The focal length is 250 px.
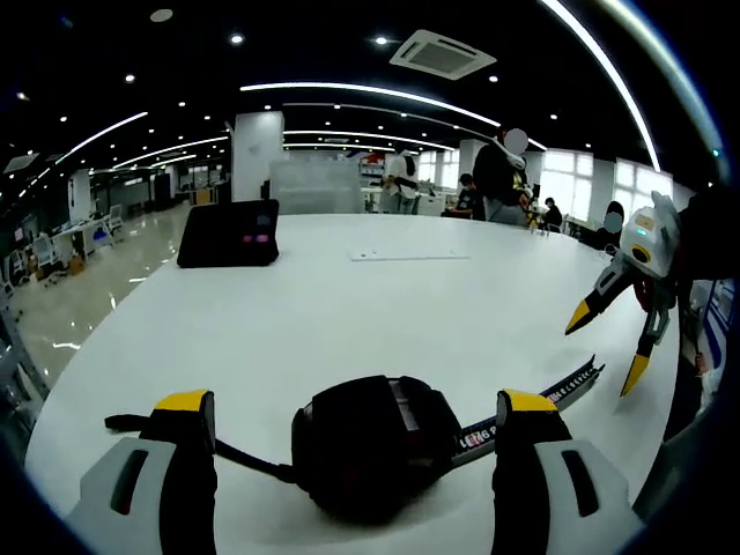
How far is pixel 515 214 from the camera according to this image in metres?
1.297

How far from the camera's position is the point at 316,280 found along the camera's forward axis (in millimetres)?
411

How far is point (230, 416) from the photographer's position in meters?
0.155

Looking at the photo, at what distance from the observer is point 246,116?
3638 mm

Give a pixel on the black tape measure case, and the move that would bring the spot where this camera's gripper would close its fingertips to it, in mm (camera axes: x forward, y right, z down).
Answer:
(370,452), offset (-39, -2, 5)

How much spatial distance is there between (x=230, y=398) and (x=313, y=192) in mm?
1088

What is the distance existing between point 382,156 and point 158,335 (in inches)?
224.07

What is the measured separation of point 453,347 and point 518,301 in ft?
0.690

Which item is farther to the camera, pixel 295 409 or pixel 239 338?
pixel 239 338

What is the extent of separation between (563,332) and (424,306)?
0.235 metres

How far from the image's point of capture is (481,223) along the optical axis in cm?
118.2

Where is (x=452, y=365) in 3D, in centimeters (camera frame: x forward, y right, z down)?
(23.4, 9.1, 8.7)

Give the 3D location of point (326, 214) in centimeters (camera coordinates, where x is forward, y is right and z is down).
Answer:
(105.8, -17.3, -30.5)

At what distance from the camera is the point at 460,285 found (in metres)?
0.427

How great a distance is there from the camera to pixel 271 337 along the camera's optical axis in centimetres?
26.1

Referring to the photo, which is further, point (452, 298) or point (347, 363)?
point (452, 298)

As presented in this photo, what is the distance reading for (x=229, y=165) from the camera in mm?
4225

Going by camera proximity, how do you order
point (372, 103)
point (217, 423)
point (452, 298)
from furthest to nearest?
1. point (372, 103)
2. point (452, 298)
3. point (217, 423)
